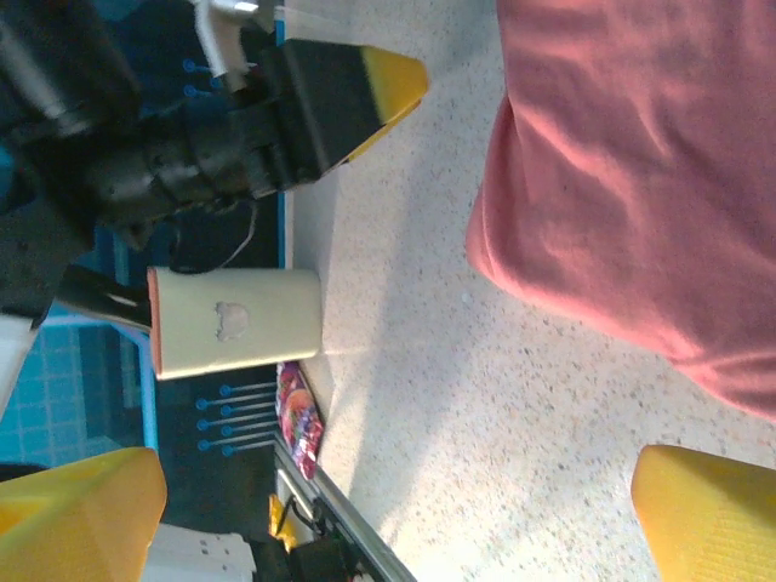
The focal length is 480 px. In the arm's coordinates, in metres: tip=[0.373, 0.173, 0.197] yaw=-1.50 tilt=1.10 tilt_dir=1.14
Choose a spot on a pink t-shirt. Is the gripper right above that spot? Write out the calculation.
Pink t-shirt: pixel (623, 217)
Going straight down, the gripper lands at: (771, 382)
Offset right in the image ≈ -0.056 m
Offset up in the image ≈ 0.067 m
Image right, in the arm's axes = (cos(yaw), sin(yaw)) = (cos(-1.50), sin(-1.50)) = (0.071, -0.997)
Image up, in the arm's axes = (-sin(yaw), cos(yaw)) = (0.997, 0.071)
Move = offset right × image right + offset up × image up = -0.056 × (0.071, -0.997) + 0.067 × (0.997, 0.071) = (0.063, 0.061) m
Target = tip + move = (0.373, 0.173) + (0.063, 0.061) = (0.436, 0.234) m
Distance to move = √(0.063² + 0.061²) = 0.088 m
Lined up (within 0.02 m)? 0.088 ≥ 0.02, so no
